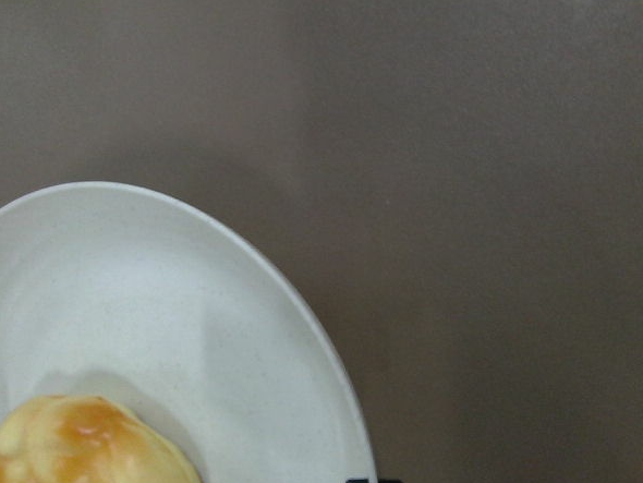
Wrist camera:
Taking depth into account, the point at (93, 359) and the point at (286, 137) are 11.7 cm apart.
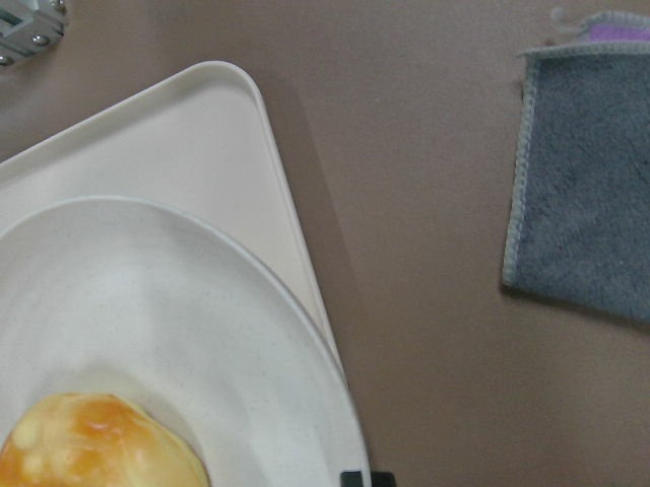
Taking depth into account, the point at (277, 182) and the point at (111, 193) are 11.7 cm apart.
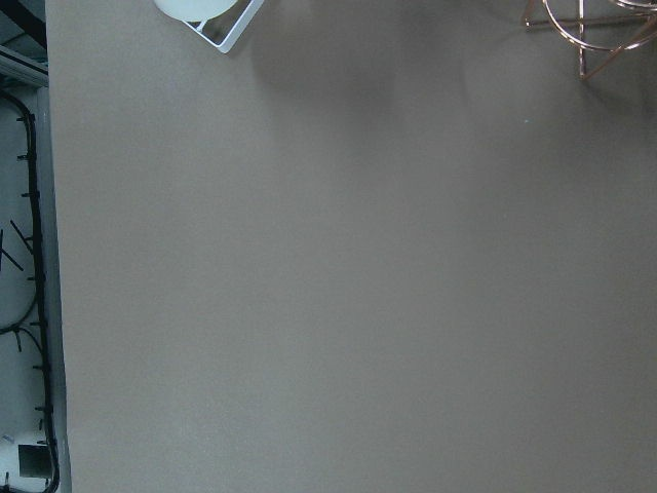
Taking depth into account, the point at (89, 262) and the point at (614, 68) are 45.5 cm apart.
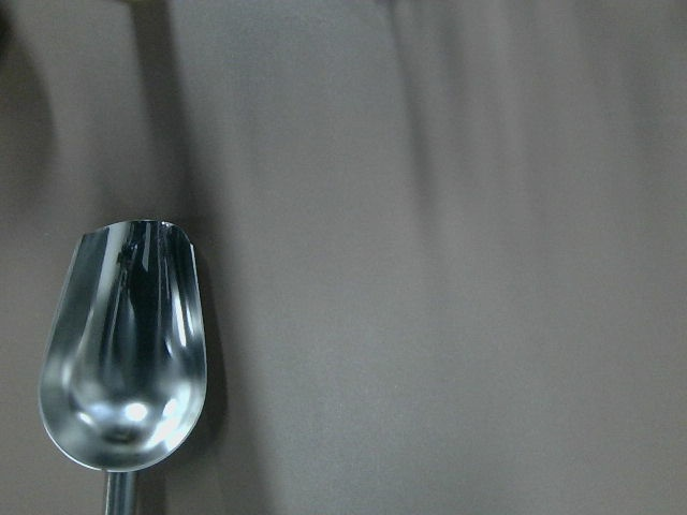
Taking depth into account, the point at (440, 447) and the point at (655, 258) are 19.4 cm apart.
